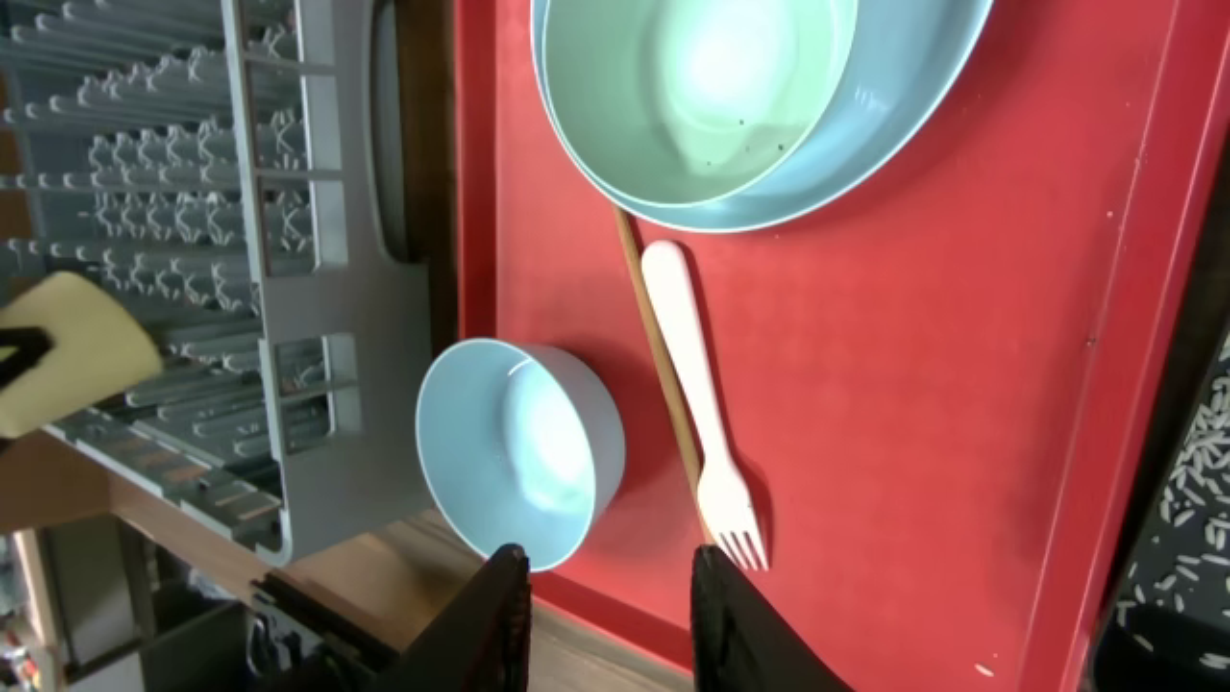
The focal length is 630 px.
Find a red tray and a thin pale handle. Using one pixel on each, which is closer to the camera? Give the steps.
Red tray: pixel (942, 320), depth ≈ 22.9 cm
Thin pale handle: pixel (664, 266), depth ≈ 28.2 cm
Depths: 22.9 < 28.2
Closer: red tray
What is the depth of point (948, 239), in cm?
22.3
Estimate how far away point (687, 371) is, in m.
0.286
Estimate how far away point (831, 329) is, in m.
0.252
